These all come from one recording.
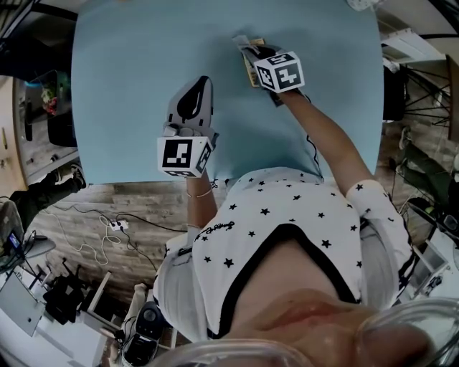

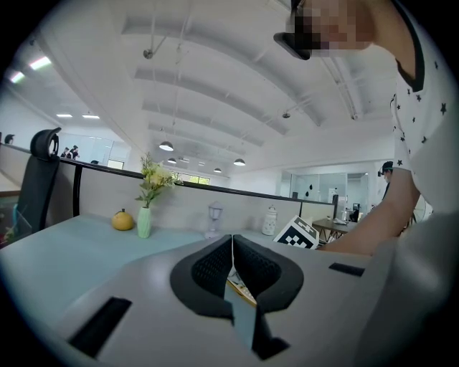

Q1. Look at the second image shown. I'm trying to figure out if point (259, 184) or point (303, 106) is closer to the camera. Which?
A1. Point (303, 106)

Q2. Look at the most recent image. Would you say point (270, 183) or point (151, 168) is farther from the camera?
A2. Point (270, 183)

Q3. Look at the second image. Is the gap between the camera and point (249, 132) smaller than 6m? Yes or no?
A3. Yes

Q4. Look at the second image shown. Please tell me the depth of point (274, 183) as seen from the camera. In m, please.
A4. Approx. 4.46m

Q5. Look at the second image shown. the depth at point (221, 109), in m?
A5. Approx. 3.33m

